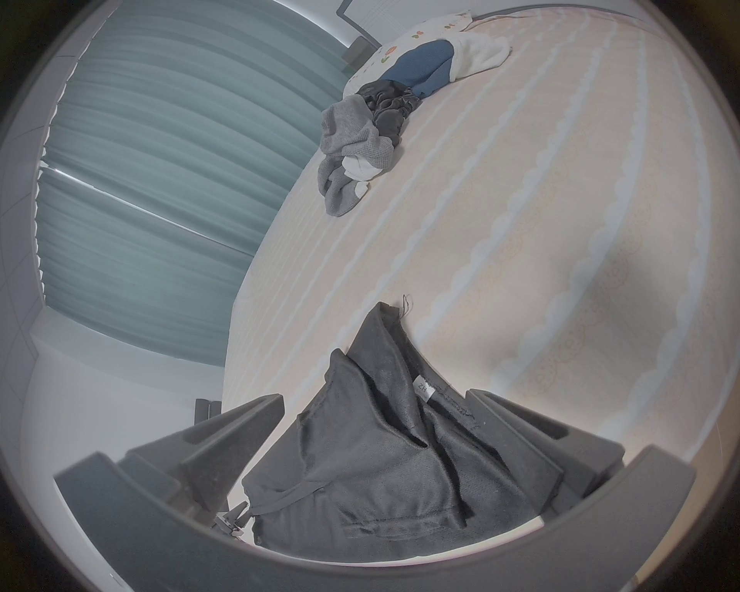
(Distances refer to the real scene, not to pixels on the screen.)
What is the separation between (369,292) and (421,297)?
7.5 cm

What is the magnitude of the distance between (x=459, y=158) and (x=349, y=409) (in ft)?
1.00

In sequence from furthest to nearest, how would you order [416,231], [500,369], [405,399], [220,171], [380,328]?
1. [220,171]
2. [416,231]
3. [380,328]
4. [405,399]
5. [500,369]

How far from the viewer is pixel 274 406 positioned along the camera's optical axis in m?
0.08

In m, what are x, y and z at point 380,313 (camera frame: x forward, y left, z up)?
(0.188, -0.010, -0.016)

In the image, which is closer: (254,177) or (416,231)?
(416,231)

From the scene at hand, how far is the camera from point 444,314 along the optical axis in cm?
16.0

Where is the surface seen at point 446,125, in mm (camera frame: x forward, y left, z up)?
(228, -112, 253)

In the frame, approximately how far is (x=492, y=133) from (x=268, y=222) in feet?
5.15

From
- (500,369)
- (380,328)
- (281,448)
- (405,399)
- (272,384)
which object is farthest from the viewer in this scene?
(272,384)

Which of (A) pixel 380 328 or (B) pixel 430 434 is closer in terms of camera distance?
(B) pixel 430 434

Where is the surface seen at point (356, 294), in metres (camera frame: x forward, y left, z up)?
(0.255, 0.018, 0.002)

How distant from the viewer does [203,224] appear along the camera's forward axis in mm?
1156

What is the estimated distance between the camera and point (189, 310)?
4.933 feet

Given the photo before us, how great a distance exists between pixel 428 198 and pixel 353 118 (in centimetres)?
22.2

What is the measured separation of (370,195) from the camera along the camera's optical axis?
310mm

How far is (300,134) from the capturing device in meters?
1.08

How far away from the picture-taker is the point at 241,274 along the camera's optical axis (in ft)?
5.07

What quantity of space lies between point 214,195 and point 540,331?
170.6cm

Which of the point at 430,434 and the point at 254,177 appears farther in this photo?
the point at 254,177

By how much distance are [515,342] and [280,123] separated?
1.60m

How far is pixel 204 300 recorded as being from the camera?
1.52 meters

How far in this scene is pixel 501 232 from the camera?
14.2cm
